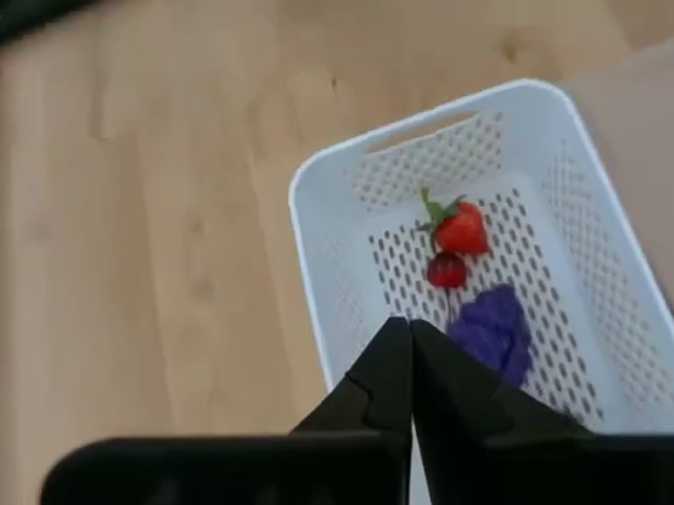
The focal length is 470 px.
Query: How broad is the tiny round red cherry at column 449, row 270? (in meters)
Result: 0.023 m
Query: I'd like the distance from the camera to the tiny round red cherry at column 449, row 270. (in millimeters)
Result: 276 mm
